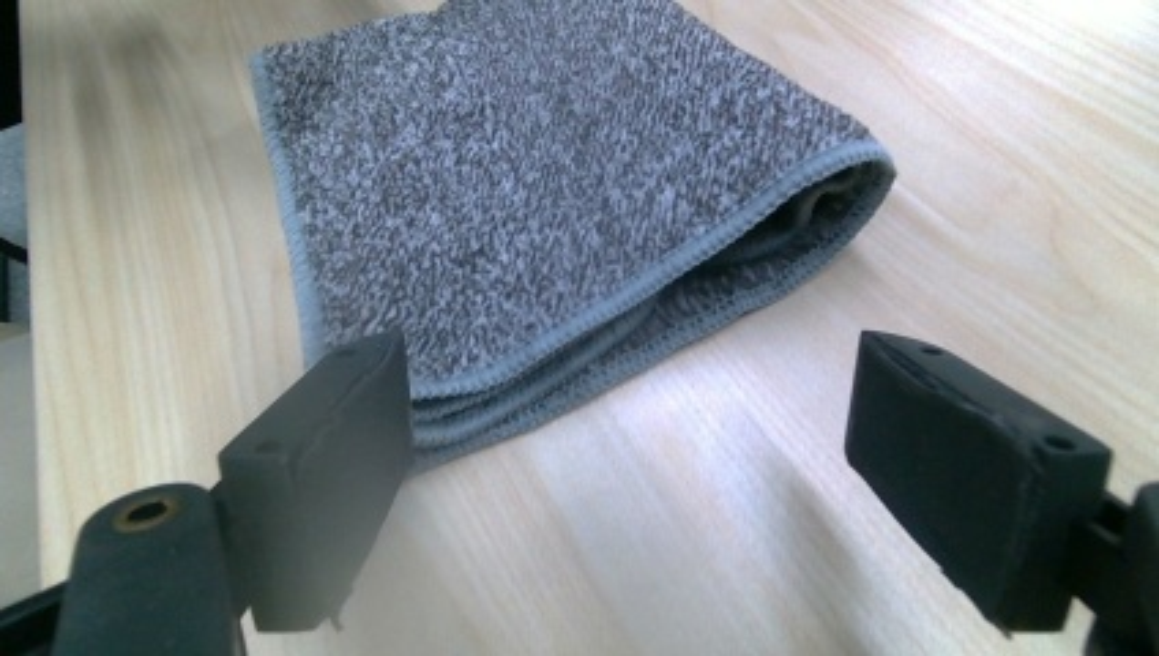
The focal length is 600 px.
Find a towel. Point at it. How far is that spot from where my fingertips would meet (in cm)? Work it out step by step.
Where the fingertips would meet: at (625, 362), depth ≈ 11.2 cm
Towel: at (548, 176), depth ≈ 15.2 cm
Forward = object depth - fingertip depth = 15.2 - 11.2 = 4.0 cm
Right of the fingertips ≈ -1.7 cm
Down from the fingertips ≈ -4.5 cm
Distance = √(forward² + right² + down²) = √(4.0² + (-1.7)² + (-4.5)²) = 6.3 cm
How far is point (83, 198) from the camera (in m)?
0.205
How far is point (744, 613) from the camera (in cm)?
11.2
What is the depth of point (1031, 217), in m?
0.150
